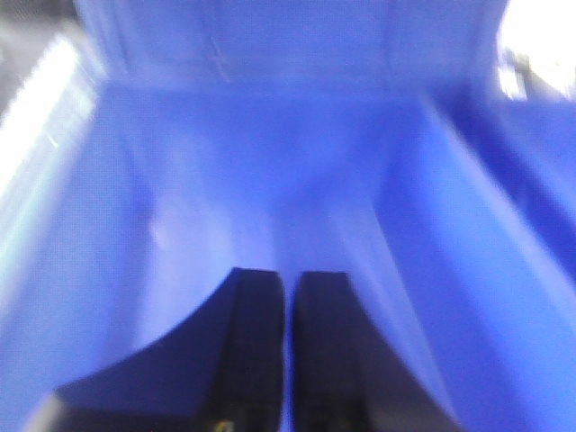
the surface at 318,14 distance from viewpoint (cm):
46.5
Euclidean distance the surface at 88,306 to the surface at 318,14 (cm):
35.6
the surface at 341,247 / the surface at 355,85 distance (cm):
18.9
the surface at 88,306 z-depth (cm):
36.9
